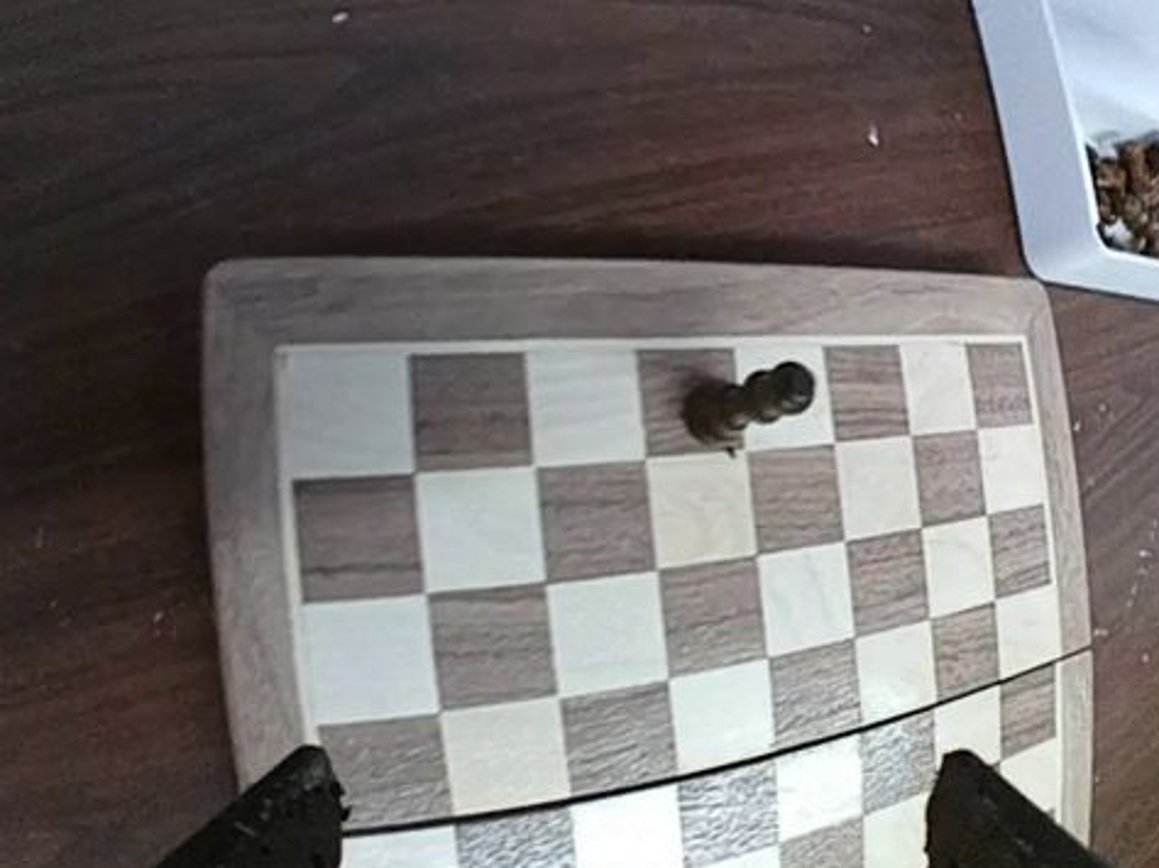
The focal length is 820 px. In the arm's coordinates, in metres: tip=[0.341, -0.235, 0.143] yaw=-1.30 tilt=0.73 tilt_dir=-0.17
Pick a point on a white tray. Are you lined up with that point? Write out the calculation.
White tray: at (1047, 133)
Spot straight below the gripper: (481, 681)
Error right in the picture ≈ 0.223 m
Error up in the picture ≈ 0.199 m
Picture right, in the arm's axes = (cos(yaw), sin(yaw)) = (cos(-1.30), sin(-1.30)) = (0.267, -0.964)
Picture up, in the arm's axes = (-sin(yaw), cos(yaw)) = (0.964, 0.267)
Move = error right * picture right + error up * picture up = 0.223 * (0.267, -0.964) + 0.199 * (0.964, 0.267) = (0.251, -0.162) m
Goal = tip + move = (0.341, -0.235) + (0.251, -0.162) = (0.592, -0.397) m
Length of the move = sqrt(0.251^2 + (-0.162)^2) = 0.299 m
Lined up (within 0.02 m)? 0.299 >= 0.02, so no
